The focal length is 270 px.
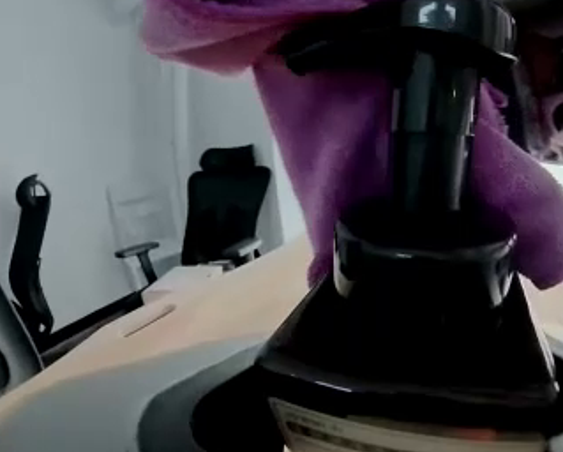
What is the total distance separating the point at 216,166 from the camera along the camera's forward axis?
168.3 centimetres

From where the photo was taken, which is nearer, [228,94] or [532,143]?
[532,143]

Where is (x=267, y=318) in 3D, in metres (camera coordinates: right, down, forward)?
(-0.029, 0.155, 0.470)

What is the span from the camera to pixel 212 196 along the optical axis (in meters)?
1.635

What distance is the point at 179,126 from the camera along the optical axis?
1.794m

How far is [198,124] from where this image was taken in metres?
1.944

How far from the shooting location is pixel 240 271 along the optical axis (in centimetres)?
67.8

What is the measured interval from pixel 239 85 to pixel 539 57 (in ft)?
5.864

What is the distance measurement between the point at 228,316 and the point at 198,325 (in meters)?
0.053

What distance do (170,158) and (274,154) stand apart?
0.791 m

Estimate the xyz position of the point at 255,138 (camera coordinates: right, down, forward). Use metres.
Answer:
(-0.177, -0.515, 1.644)

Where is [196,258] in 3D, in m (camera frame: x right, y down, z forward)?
(-0.467, 0.178, 1.580)

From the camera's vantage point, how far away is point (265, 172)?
1.576m

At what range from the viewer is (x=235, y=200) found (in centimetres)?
158.4

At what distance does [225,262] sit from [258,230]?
364 millimetres

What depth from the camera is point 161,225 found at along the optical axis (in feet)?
7.206

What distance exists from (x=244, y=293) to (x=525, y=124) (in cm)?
55.2

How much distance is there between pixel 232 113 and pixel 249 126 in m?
0.181

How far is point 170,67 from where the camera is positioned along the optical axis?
1725 mm
